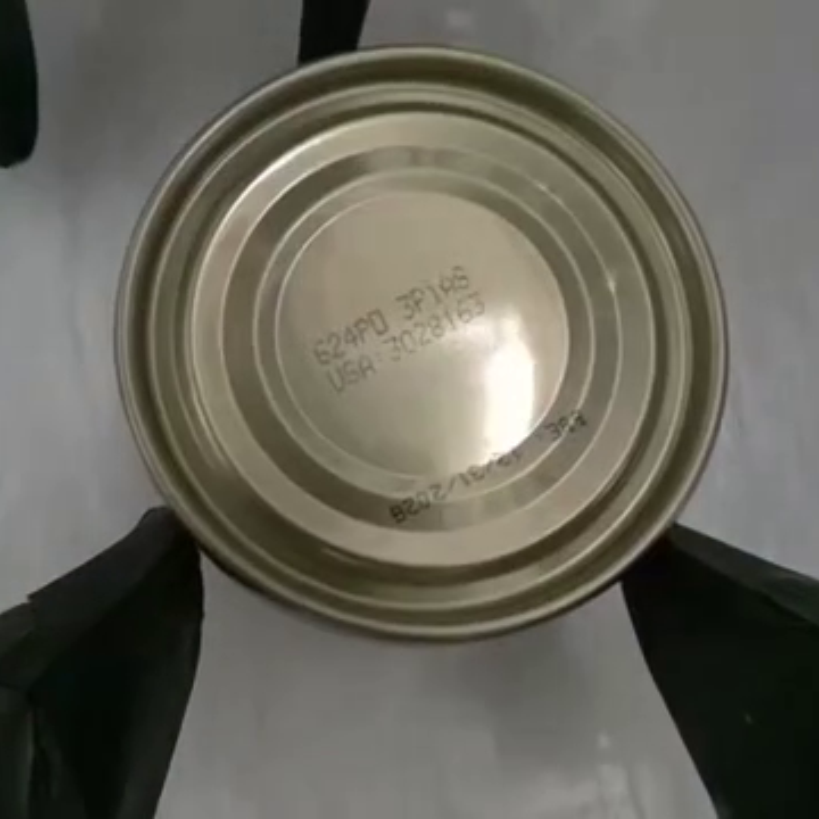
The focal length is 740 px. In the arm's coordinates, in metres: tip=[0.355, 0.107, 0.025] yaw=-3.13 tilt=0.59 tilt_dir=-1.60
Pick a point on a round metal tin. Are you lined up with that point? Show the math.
Round metal tin: at (422, 305)
Where the gripper would land: (413, 538)
Error right in the image ≈ -0.001 m
Error up in the image ≈ 0.028 m
Image right, in the arm's axes = (cos(yaw), sin(yaw)) = (cos(-3.13), sin(-3.13)) = (-1.000, -0.012)
Image up, in the arm's axes = (-sin(yaw), cos(yaw)) = (0.012, -1.000)
Move = error right × image right + error up × image up = -0.001 × (-1.000, -0.012) + 0.028 × (0.012, -1.000) = (0.001, -0.028) m
New position = tip + move = (0.355, 0.107) + (0.001, -0.028) = (0.356, 0.079) m
Length of the move = √(0.001² + (-0.028)²) = 0.028 m
Lined up (within 0.02 m)? 0.028 ≥ 0.02, so no
